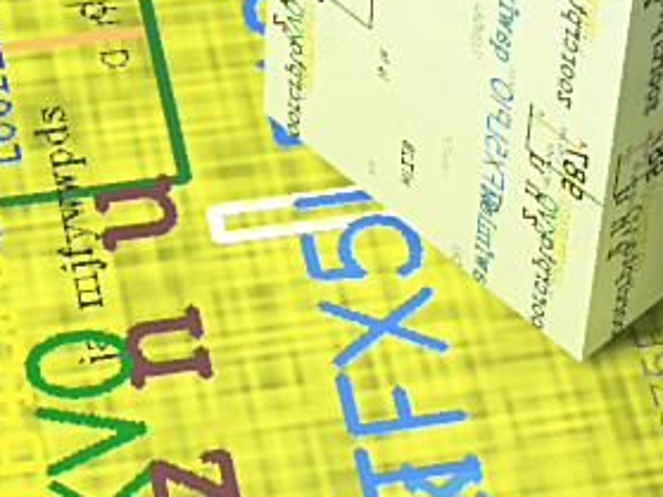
Question: Depth to the point at (447, 63), please.
Answer: 0.462 m

Question: Give me the depth of the point at (257, 98).
Answer: 0.511 m

Question: From where this photo was taken, how far away is the point at (573, 143)?
Answer: 0.449 m

Question: For this image, determine the depth of the point at (542, 122).
Answer: 0.452 m

